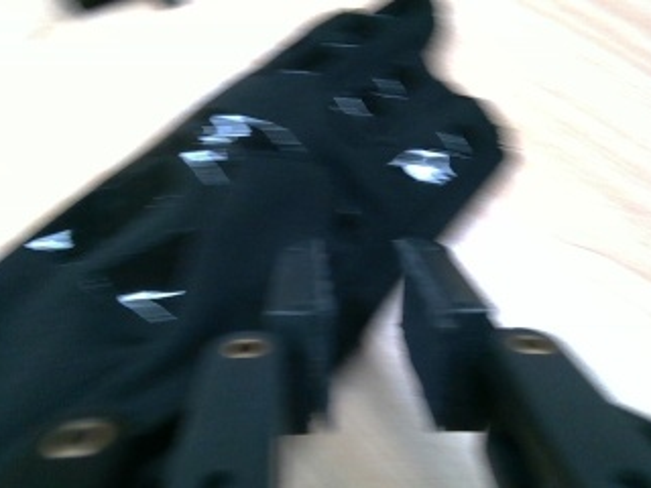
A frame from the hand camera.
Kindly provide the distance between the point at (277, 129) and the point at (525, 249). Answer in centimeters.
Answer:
8.8
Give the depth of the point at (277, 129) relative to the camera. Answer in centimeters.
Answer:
14.1
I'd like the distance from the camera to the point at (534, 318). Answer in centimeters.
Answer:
13.1
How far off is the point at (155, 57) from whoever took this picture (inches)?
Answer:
6.9
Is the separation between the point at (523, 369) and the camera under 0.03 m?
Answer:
No.
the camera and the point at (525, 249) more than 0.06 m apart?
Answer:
Yes.
